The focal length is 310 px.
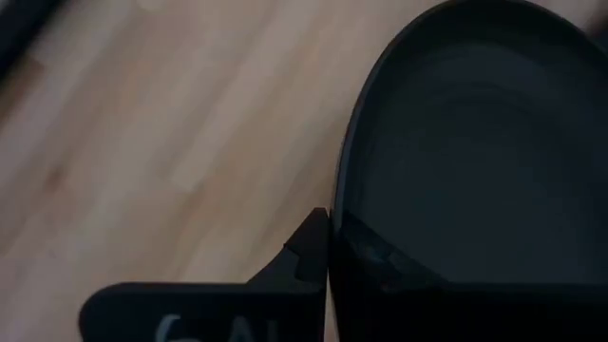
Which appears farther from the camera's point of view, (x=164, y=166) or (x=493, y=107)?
(x=164, y=166)

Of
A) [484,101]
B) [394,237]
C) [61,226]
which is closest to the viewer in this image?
[394,237]

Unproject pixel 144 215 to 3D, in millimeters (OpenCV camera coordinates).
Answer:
(-124, 31, 234)

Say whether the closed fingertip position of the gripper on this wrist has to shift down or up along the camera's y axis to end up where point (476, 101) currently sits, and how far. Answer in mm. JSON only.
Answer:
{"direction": "up", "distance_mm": 55}

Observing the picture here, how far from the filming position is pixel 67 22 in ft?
0.768

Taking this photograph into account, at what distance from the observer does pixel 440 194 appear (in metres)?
0.136

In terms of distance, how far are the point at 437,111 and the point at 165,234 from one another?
0.682ft

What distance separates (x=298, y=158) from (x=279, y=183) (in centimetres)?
2.6

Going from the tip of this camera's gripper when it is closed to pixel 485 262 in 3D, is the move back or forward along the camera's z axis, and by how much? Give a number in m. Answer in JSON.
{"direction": "forward", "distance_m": 0.027}

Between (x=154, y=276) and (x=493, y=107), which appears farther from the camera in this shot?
(x=154, y=276)

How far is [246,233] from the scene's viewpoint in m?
0.246

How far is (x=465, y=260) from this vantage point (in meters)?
0.134

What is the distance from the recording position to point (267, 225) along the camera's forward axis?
249 millimetres

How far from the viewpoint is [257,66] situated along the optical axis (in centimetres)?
25.5

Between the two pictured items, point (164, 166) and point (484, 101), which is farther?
point (164, 166)

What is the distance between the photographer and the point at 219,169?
0.246 m

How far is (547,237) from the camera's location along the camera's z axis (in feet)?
0.481

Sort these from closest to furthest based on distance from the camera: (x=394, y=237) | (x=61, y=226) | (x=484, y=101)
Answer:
(x=394, y=237) → (x=484, y=101) → (x=61, y=226)

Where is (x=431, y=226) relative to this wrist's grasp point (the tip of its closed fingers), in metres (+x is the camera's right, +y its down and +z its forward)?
(0.044, 0.003, 0.023)

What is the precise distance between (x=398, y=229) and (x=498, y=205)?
5.4 cm

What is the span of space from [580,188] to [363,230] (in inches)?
5.62

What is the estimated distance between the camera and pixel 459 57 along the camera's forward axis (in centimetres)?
14.5

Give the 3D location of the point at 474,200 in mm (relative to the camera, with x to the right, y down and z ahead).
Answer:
(77, 12, 140)

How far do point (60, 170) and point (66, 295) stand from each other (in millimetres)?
92

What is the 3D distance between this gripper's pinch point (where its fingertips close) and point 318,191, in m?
0.148

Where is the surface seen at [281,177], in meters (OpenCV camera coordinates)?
(-0.020, 0.002, 0.253)

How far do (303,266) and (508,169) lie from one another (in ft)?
0.426
